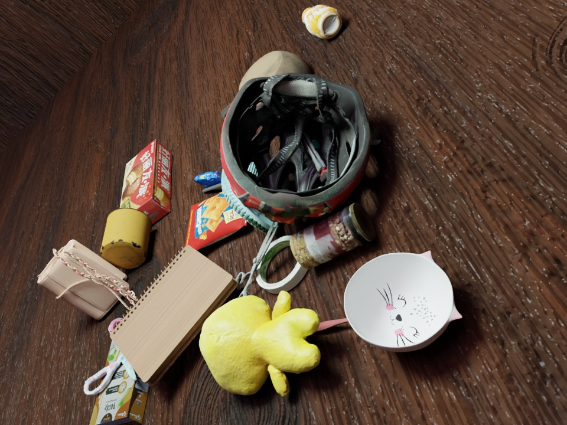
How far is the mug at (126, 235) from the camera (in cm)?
116.7
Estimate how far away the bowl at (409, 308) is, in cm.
60.2
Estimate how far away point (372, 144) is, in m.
0.879
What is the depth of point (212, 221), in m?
0.987
